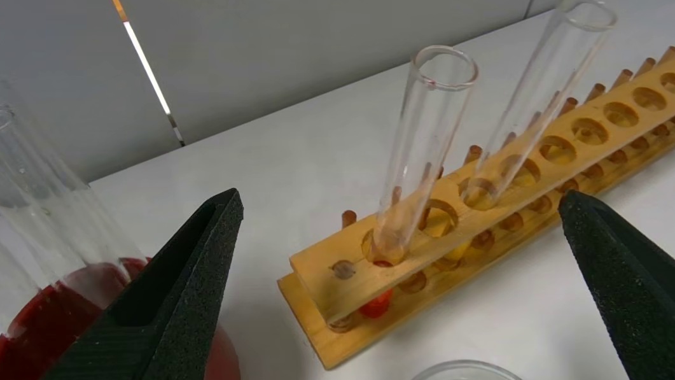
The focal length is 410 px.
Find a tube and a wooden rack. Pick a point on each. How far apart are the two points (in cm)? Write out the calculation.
Tube: pixel (582, 21), depth ~ 12.8 cm
Wooden rack: pixel (610, 135), depth ~ 24.6 cm
Offset across the image ~ 8.0 cm
Depth offset = 24.6 - 12.8 = 11.8 cm
Distance = sqrt(offset across the image**2 + depth offset**2) = sqrt(8.0**2 + 11.8**2) = 14.3 cm
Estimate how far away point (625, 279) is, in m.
0.09
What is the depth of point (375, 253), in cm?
19.1
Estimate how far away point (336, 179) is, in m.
0.33
